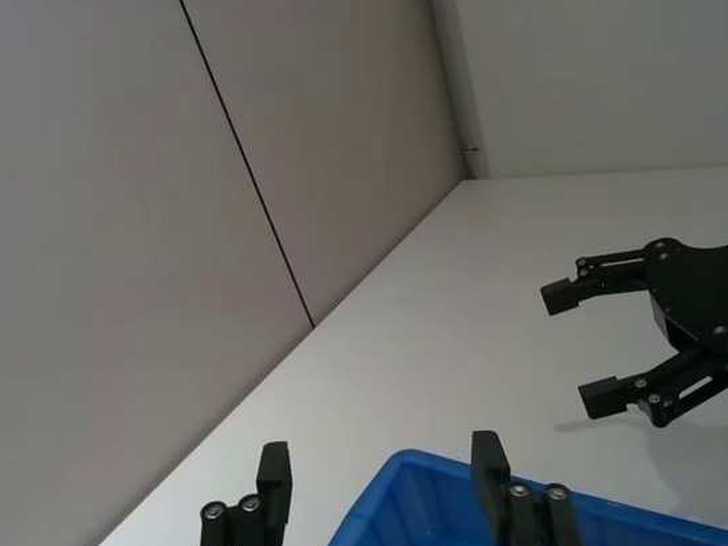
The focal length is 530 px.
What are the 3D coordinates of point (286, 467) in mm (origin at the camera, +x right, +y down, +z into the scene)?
(-25, 62, 166)

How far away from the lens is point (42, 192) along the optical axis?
0.393 meters

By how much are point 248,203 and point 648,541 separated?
44.7 centimetres

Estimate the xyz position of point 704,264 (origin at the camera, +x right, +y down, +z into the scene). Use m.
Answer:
(0.183, -0.004, 0.286)

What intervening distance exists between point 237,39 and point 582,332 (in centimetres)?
45.4

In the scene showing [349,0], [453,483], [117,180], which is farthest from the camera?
[349,0]

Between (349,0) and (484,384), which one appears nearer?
(484,384)

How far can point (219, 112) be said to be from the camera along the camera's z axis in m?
0.526

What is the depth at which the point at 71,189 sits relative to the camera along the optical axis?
0.410m

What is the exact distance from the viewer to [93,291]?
0.427 metres

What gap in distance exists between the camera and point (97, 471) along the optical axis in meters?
0.438

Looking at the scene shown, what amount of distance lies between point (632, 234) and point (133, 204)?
55.6cm

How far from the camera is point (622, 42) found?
0.732 m

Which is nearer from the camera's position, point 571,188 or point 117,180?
point 117,180

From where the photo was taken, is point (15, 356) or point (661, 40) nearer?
point (15, 356)

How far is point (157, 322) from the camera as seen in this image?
0.474 meters

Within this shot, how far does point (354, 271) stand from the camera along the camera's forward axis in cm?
71.7

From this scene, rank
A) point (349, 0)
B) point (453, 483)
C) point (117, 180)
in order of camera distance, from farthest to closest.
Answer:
point (349, 0) → point (117, 180) → point (453, 483)

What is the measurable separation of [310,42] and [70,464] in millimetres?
512

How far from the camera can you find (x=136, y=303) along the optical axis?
0.457 meters

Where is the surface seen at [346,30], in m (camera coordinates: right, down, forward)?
(-0.023, -0.310, 0.680)

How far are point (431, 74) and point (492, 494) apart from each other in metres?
0.796

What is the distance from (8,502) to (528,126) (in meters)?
0.827
